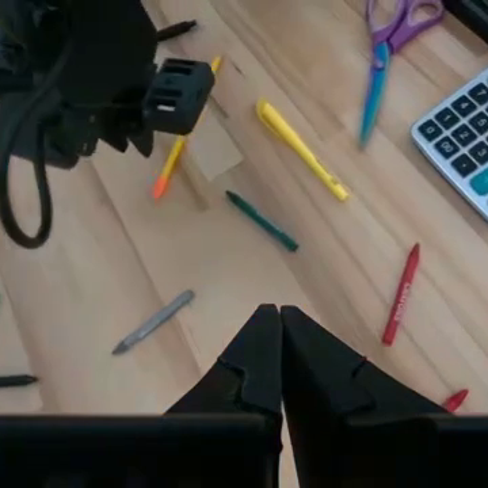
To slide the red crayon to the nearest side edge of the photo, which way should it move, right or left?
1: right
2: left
1

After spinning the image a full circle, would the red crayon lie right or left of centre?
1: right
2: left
1

